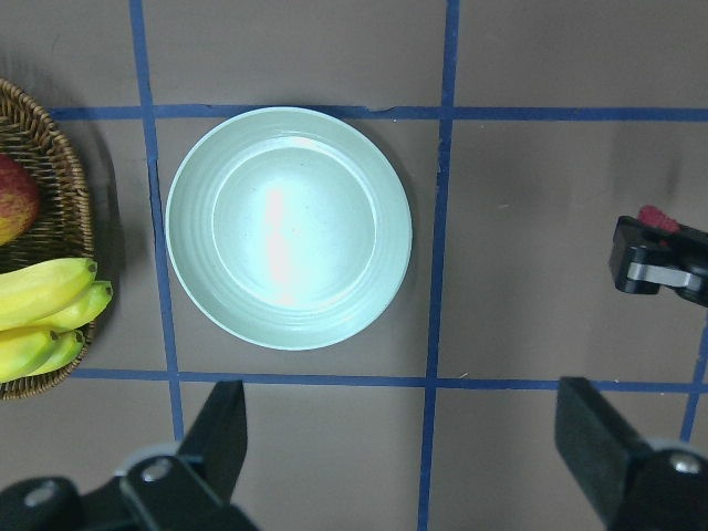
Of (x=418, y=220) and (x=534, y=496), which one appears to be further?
(x=534, y=496)

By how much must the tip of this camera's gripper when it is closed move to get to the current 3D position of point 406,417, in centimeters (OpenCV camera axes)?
(2.9, 10.5, 32.3)

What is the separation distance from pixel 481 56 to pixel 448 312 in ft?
0.69

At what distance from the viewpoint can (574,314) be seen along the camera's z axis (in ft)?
1.47

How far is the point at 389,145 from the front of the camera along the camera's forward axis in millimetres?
413

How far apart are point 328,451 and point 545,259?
27.0 centimetres

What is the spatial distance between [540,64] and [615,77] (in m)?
0.06

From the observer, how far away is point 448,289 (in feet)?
1.46

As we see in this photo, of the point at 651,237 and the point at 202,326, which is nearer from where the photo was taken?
the point at 651,237

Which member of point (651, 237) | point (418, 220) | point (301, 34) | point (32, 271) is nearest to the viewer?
point (651, 237)

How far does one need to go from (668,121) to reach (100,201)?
0.46 meters

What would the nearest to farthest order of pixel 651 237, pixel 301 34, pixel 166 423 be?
pixel 651 237 → pixel 301 34 → pixel 166 423

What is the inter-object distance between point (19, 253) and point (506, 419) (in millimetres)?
455

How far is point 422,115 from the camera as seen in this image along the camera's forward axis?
1.333 feet

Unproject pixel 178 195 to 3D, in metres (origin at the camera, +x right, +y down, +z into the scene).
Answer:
(-0.146, -0.054, 0.410)

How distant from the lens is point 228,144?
0.40m

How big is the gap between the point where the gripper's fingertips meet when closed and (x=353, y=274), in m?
0.28

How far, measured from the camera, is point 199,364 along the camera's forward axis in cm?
47.5

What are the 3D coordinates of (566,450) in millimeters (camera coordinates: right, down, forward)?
(54, 50, 137)

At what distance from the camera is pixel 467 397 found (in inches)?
18.69

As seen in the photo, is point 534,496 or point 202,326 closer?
point 202,326

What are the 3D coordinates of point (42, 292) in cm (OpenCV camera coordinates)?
(-22.1, 2.0, 35.6)

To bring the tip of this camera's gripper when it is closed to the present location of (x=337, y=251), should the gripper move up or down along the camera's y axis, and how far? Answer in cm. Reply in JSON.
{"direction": "up", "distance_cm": 4.9}

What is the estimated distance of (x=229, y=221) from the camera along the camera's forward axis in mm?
428

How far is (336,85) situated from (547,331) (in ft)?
0.90

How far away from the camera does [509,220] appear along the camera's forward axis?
0.43 metres

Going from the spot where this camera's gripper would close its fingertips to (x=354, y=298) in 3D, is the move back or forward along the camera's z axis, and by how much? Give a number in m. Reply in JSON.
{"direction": "forward", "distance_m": 0.280}
